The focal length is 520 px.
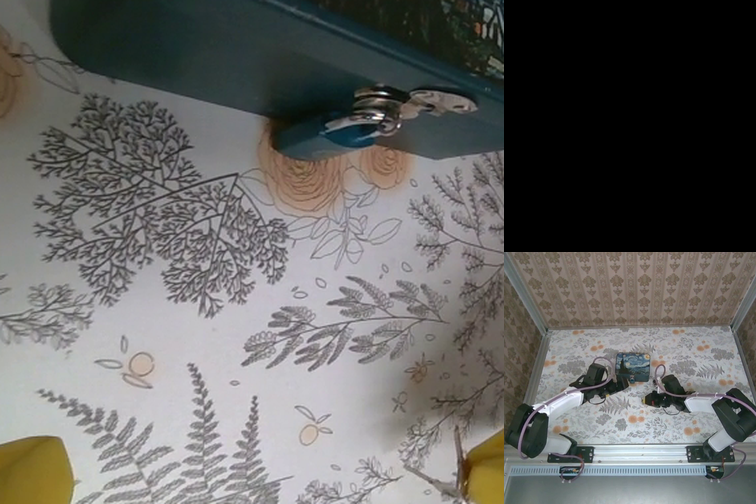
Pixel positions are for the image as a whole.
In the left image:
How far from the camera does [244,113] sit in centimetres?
17.6

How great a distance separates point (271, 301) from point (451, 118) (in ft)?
0.28

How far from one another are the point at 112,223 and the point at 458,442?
0.20 meters

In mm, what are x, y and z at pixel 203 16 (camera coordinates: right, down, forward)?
(-9, -43, 98)

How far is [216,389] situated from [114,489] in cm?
4.2

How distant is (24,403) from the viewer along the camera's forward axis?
144 millimetres

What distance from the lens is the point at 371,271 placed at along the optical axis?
0.683ft

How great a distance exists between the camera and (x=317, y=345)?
0.639 ft

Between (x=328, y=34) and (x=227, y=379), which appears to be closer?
(x=328, y=34)

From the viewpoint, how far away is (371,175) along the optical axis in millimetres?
207

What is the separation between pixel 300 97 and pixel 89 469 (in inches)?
4.93

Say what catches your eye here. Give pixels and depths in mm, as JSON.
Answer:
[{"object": "padlock", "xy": [345, 128], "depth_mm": 160}, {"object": "painted tin", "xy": [220, 41], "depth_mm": 118}]

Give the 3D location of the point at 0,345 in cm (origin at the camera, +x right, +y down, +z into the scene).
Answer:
(-6.5, 2.4, 14.1)

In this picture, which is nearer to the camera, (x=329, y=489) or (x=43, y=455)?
(x=43, y=455)

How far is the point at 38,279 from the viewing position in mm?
145

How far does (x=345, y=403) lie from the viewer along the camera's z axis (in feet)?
0.67

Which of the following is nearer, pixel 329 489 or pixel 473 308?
pixel 329 489

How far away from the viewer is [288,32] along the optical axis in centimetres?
10.3
